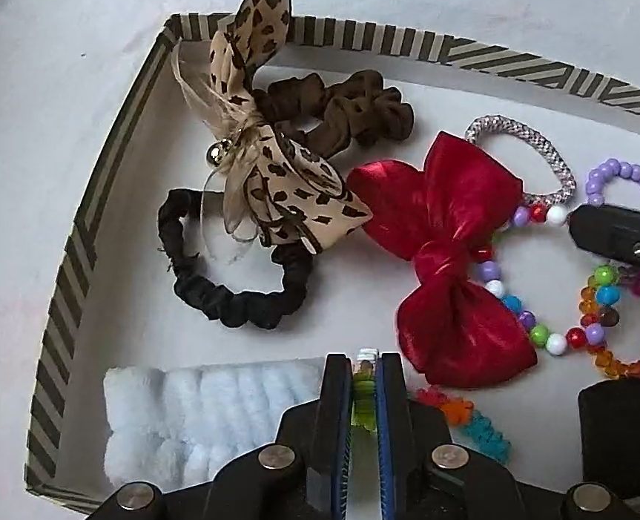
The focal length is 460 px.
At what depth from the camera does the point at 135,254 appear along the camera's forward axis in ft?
0.609

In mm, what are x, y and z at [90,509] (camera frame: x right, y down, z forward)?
(-78, 81, 120)

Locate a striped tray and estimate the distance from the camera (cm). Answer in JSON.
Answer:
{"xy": [68, 271], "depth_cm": 15.1}

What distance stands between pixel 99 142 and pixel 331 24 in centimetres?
13.4

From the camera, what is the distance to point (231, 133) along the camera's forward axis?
0.194 meters

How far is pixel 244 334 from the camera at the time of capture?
177 mm

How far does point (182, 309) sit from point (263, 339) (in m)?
0.036

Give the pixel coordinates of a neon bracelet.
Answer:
[461, 420]

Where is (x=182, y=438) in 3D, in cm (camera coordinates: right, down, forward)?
(-4.4, 5.5, 13.0)

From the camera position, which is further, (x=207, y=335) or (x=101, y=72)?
(x=101, y=72)

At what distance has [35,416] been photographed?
0.127 meters

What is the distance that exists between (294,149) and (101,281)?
9.4 cm

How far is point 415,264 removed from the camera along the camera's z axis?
0.567ft

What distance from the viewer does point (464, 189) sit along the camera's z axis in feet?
0.613

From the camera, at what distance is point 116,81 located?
0.758ft

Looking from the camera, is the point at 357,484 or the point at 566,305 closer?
the point at 357,484

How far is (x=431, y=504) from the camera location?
7.3cm

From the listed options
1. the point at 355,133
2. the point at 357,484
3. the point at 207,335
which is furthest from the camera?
the point at 355,133

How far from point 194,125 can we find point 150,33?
0.084 metres
